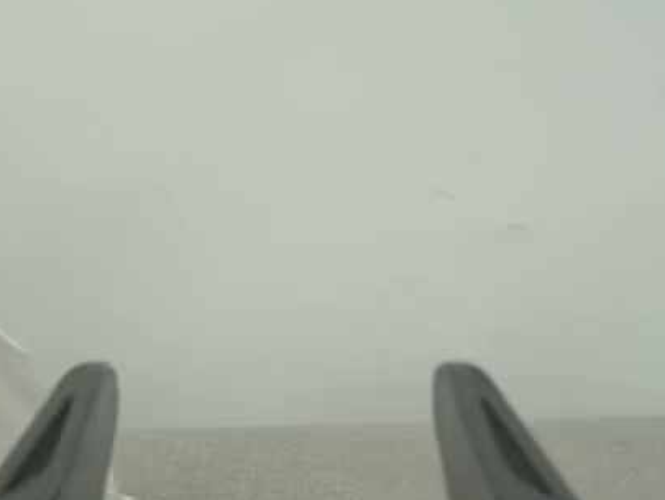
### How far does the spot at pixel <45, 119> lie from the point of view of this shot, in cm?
Approx. 54.5 centimeters.

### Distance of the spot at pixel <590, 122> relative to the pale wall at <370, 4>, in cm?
Approx. 16.5 centimeters.

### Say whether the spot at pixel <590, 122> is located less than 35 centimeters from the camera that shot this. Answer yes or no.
No.

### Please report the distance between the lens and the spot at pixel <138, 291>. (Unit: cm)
Approx. 57.9 centimeters.

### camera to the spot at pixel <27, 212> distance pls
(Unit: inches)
Approx. 22.1 inches.

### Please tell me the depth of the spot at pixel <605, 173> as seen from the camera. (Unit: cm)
Approx. 56.6 centimeters.

